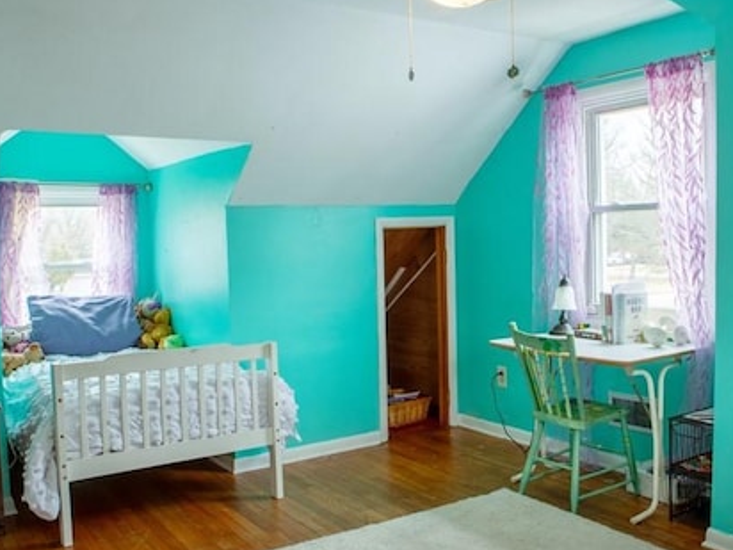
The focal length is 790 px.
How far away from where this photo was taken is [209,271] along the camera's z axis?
16.4ft

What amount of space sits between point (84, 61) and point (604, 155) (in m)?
2.74

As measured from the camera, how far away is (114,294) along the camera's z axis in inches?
234

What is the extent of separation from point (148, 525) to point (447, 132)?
109 inches

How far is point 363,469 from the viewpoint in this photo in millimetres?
4669

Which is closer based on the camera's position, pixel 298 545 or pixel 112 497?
pixel 298 545

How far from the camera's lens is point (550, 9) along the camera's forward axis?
12.3ft

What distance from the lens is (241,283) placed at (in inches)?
186

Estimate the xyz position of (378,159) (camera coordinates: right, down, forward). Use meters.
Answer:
(0.07, -0.70, 4.83)

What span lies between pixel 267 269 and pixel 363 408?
1.14m

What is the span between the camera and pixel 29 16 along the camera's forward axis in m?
3.23

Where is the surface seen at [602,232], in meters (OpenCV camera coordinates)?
(1.36, -0.25, 4.48)

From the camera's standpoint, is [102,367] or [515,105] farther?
[515,105]

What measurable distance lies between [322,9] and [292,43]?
24cm

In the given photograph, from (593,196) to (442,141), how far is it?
3.29 ft

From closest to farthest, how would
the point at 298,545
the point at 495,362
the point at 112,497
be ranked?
the point at 298,545, the point at 112,497, the point at 495,362

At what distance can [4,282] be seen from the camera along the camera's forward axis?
5.50 m

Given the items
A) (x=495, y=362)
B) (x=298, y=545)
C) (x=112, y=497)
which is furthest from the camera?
(x=495, y=362)

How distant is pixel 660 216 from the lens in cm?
387

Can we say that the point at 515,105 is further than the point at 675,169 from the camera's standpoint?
Yes

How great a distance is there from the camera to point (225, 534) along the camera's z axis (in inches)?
146

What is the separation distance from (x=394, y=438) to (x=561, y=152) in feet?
7.22

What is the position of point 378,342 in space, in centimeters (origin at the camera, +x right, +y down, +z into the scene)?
(8, 45, 526)
